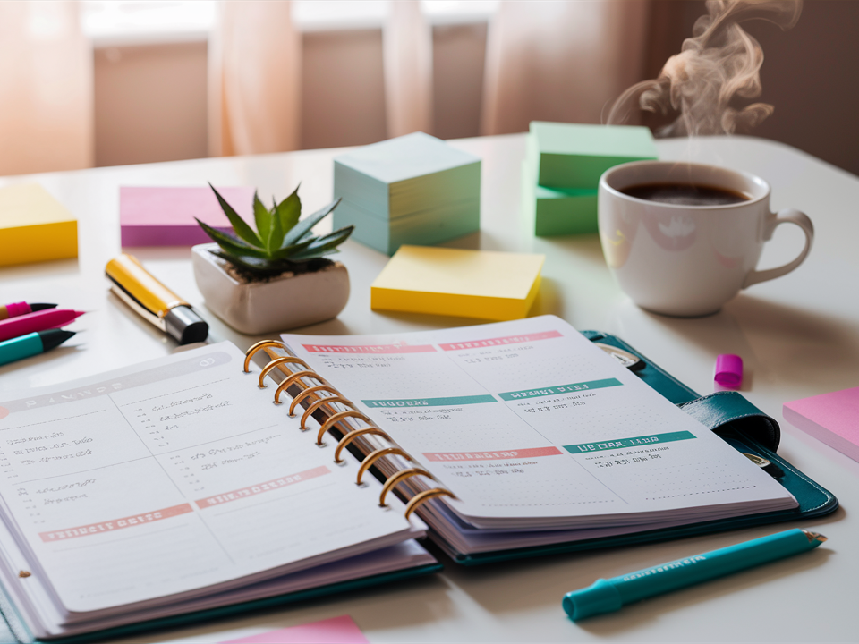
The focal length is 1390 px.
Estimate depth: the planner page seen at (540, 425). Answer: Approximately 0.544 m.
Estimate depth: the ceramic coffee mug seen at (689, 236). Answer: Approximately 0.631 m.
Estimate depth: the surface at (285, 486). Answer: Approximately 0.499 m.
